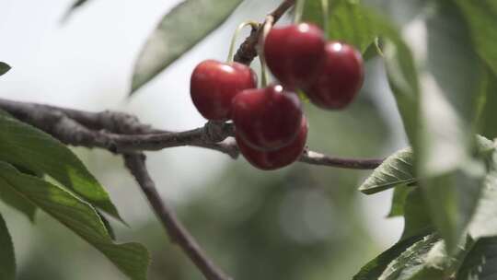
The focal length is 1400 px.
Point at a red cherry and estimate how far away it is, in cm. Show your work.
Pixel: (267, 117)
Endpoints: (232, 113), (300, 120)
Size in pixels = sqrt((300 - 232)**2 + (120 - 113)**2) = 68 px
Physical size ~ 2.2 cm
Distance from the camera = focal length * physical size / size in pixels = 1400 * 2.2 / 68 = 45.3 cm
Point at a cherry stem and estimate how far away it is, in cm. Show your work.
Pixel: (261, 49)
Endpoints: (261, 86), (268, 16)
Size in pixels = sqrt((268 - 261)**2 + (86 - 16)**2) = 70 px
Physical size ~ 2.3 cm
Distance from the camera = focal length * physical size / size in pixels = 1400 * 2.3 / 70 = 46.0 cm
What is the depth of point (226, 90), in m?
0.47
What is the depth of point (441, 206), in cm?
37.3
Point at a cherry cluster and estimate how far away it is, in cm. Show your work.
Pixel: (279, 102)
Endpoints: (209, 119), (358, 52)
Size in pixels = sqrt((358 - 209)**2 + (119 - 52)**2) = 163 px
Physical size ~ 5.3 cm
Distance from the camera = focal length * physical size / size in pixels = 1400 * 5.3 / 163 = 45.5 cm
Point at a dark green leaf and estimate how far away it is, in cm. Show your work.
Pixel: (390, 173)
Endpoints: (362, 192), (412, 158)
Size in pixels = sqrt((412 - 362)**2 + (192 - 158)**2) = 60 px
Physical size ~ 2.4 cm
Distance from the camera = focal length * physical size / size in pixels = 1400 * 2.4 / 60 = 56.0 cm
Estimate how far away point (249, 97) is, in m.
0.46
